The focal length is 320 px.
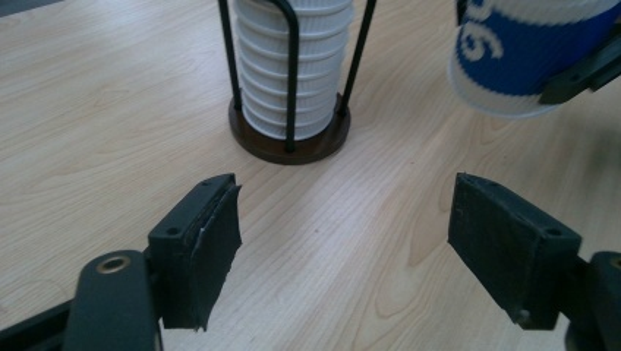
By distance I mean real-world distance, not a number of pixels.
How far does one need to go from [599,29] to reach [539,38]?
2.5 centimetres

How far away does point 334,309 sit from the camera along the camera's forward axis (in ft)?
0.643

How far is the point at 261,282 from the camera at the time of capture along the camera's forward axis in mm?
201

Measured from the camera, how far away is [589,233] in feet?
0.816

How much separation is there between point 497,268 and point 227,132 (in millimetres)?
235

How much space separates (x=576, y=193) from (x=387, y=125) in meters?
0.172

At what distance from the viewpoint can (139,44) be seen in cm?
33.2

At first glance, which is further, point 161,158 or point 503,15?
point 161,158

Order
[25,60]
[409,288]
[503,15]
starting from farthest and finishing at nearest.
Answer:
[25,60]
[409,288]
[503,15]

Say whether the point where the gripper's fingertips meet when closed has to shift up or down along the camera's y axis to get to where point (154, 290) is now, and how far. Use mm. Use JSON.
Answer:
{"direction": "down", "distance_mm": 17}

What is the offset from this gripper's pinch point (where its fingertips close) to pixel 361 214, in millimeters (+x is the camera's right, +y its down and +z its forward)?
(28, 21, 125)

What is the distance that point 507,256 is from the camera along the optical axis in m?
0.076

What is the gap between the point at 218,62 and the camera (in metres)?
0.329

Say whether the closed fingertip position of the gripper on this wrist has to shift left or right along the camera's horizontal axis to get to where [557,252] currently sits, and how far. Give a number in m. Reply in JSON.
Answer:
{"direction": "right", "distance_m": 0.042}

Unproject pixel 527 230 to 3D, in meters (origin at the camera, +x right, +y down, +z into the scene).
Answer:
(0.048, 0.012, 0.069)

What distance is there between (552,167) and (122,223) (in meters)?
0.360

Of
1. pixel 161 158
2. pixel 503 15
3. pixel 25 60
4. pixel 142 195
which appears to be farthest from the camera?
pixel 25 60

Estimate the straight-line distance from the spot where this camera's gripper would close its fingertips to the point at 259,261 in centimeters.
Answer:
11.6

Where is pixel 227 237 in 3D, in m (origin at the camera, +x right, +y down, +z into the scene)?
(-0.024, 0.018, 0.090)

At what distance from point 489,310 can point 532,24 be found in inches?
6.66

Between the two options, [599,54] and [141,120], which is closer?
[599,54]

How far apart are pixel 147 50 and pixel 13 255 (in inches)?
8.81

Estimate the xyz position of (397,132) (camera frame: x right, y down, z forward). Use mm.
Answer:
(81, -41, 296)

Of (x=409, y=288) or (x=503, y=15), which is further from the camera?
(x=409, y=288)

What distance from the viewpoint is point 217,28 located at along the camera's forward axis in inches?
14.43

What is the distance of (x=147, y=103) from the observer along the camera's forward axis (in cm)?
28.3

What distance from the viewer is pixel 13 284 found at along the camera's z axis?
18.4 cm
